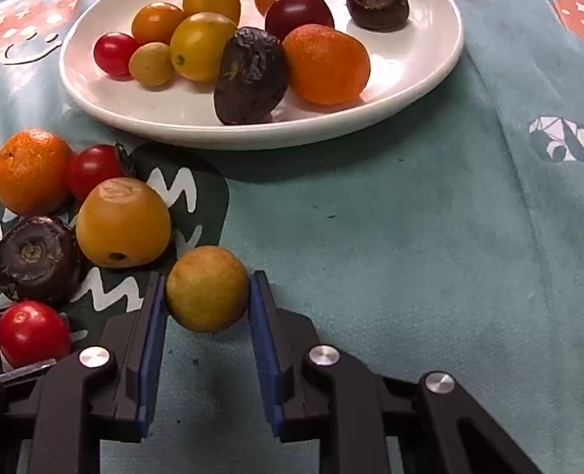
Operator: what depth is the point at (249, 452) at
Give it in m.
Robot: Estimated at 0.115 m.
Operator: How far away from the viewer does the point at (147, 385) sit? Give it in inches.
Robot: Approximately 3.0 in.
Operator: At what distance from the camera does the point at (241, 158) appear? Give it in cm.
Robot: Roughly 17.7 cm.
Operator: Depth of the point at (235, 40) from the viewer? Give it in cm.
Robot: It's roughly 15.9 cm from the lens.
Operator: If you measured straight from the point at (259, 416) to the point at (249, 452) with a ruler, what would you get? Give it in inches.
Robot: approx 0.5 in
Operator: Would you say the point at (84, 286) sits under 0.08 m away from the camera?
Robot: No.
